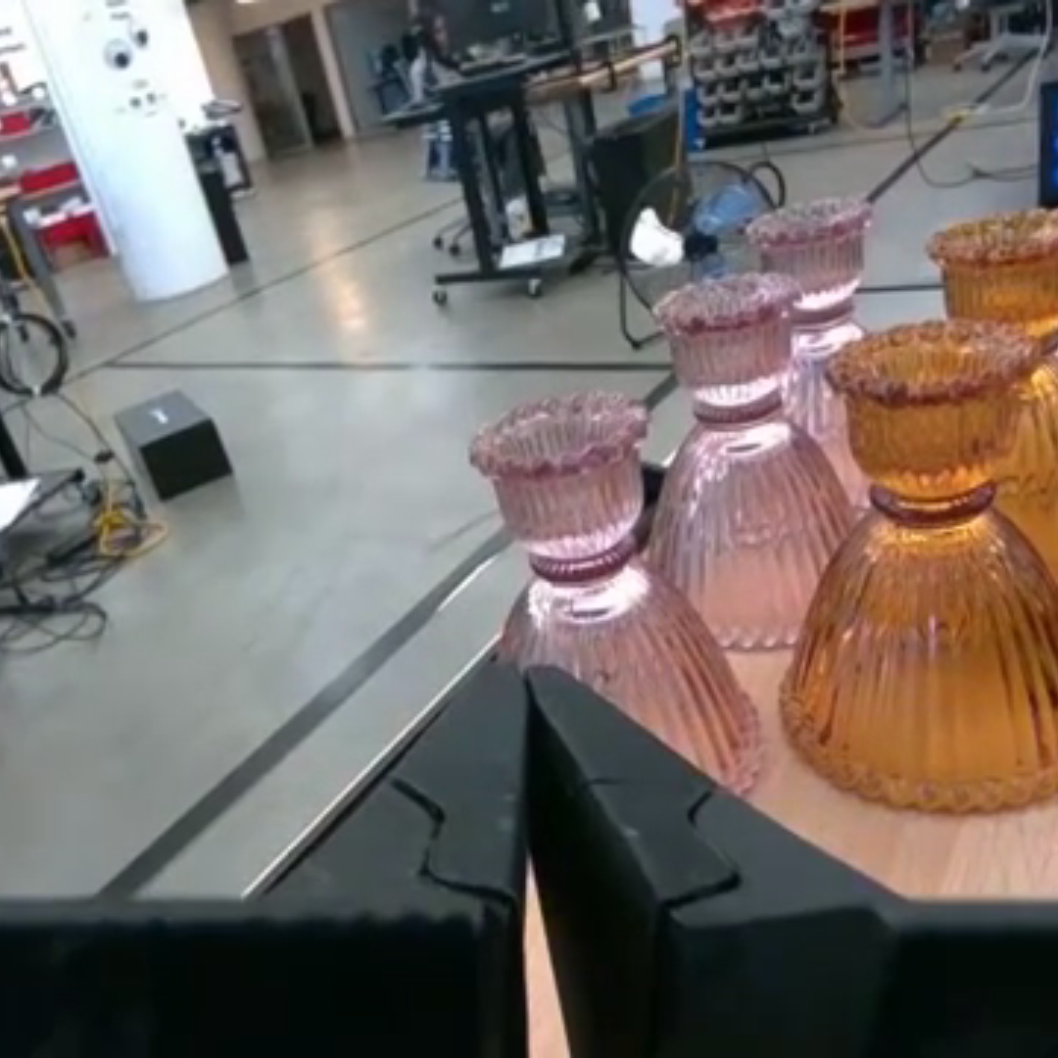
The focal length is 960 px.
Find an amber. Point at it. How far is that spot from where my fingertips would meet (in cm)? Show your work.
Where the fingertips would meet: at (525, 704), depth ≈ 11.0 cm
Amber: at (941, 695), depth ≈ 20.5 cm
Ahead = object depth - fingertip depth = 20.5 - 11.0 = 9.5 cm
Right of the fingertips ≈ 9.9 cm
Down from the fingertips ≈ 1.5 cm
Distance = √(ahead² + right² + down²) = √(9.5² + 9.9² + 1.5²) = 13.8 cm
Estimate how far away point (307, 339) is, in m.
4.301
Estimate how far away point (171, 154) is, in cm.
540.7
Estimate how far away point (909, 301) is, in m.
2.828
